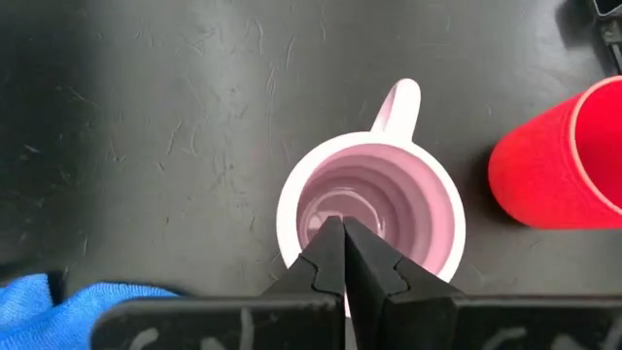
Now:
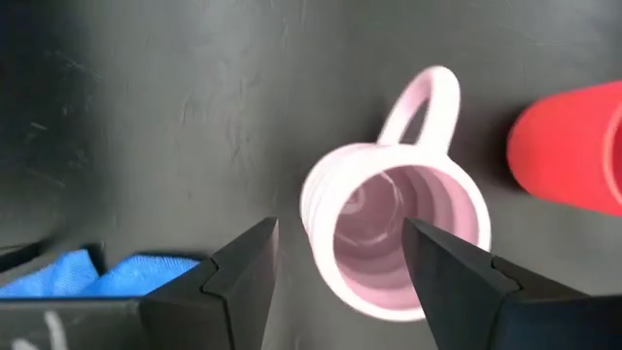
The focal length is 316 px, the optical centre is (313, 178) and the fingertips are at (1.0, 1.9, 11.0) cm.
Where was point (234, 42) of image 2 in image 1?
[226, 81]
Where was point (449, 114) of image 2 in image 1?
[411, 108]
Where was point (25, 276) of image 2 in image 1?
out of view
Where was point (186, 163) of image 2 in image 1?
[168, 188]
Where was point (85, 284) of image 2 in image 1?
[34, 312]
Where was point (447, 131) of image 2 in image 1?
[411, 124]
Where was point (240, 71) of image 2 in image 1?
[229, 103]
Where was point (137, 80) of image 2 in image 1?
[134, 111]
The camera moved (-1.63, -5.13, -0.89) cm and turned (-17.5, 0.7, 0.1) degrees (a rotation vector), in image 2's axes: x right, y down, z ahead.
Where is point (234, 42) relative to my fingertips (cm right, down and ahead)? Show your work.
Match in image 1: (226, 81)
Lens distortion: small
Corrected for the turn = (226, 81) rotated by (17.5, -0.7, -0.1) degrees = (207, -40)
Parallax in y = -40 - 42 = -82 px
Pixels from centre = -40 - 178 = -218 px
Depth = (focal length · move down - pixels from centre · move ahead) / parallax = (316 · (-5.13) - (-218) · (-0.89)) / (-82) = (-1621.08 - 194.02) / (-82) = -1815.1 / (-82) = 22.1 cm
Right of the camera = (x - centre x) · depth / focal length = (234 - 313) · 22.1 / 316 = -5.5 cm
Down from the camera = (y - centre y) · depth / focal length = (42 - 178) · 22.1 / 316 = -9.5 cm
From the fingertips = (right, down, depth) - fingertips = (-5.5, -9.5, 22.1) - (1.0, 1.9, 11.0) = (-6.5, -11.4, 11.1) cm
Would closing now pinch that exact spot? no
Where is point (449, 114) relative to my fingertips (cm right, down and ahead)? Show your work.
Match in image 1: (411, 108)
Lens distortion: small
Corrected for the turn = (411, 108) rotated by (17.5, -0.7, -0.1) degrees = (419, -4)
Parallax in y = -4 - 114 = -118 px
Pixels from centre = -4 - 178 = -182 px
Depth = (focal length · move down - pixels from centre · move ahead) / parallax = (316 · (-5.13) - (-182) · (-0.89)) / (-118) = (-1621.08 - 161.98) / (-118) = -1783.06 / (-118) = 15.1 cm
Right of the camera = (x - centre x) · depth / focal length = (449 - 313) · 15.1 / 316 = 6.5 cm
Down from the camera = (y - centre y) · depth / focal length = (114 - 178) · 15.1 / 316 = -3.1 cm
From the fingertips = (right, down, depth) - fingertips = (6.5, -3.1, 15.1) - (1.0, 1.9, 11.0) = (5.5, -5.0, 4.1) cm
Would closing now pinch that exact spot? no
